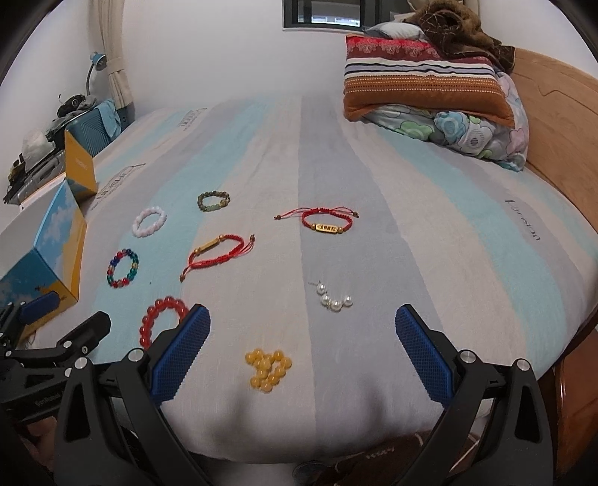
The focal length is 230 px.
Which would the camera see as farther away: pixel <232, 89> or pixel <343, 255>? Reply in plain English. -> That's pixel <232, 89>.
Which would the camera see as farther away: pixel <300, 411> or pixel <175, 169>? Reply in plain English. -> That's pixel <175, 169>.
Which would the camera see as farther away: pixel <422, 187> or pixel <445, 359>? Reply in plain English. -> That's pixel <422, 187>.
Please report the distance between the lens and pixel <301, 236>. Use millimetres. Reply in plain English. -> About 304 mm from the camera.
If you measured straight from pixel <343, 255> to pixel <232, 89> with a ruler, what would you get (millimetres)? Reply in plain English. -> It comes to 1188 mm.
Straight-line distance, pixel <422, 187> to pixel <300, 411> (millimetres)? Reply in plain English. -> Approximately 441 mm.
